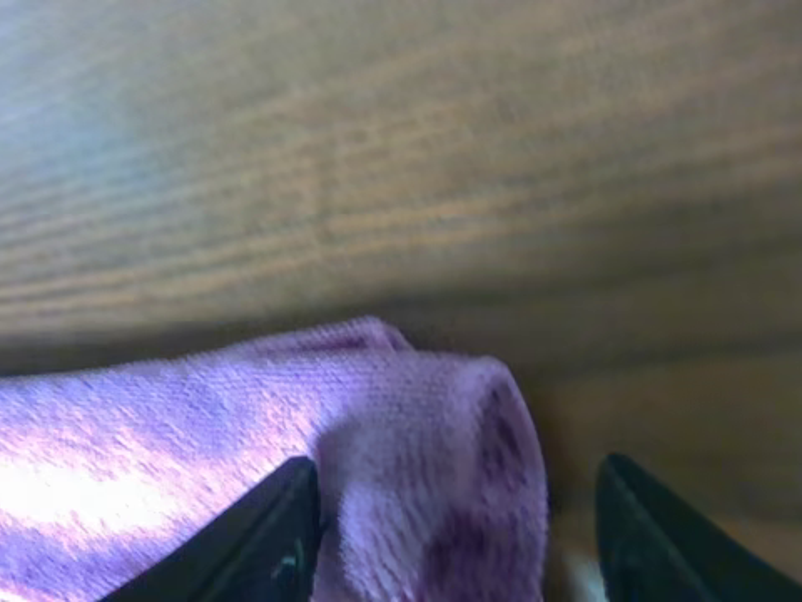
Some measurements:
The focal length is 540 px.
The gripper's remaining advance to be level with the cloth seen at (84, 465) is 3 cm.
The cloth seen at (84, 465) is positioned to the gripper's left.
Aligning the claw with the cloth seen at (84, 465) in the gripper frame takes 9 cm to the left and 2 cm down.
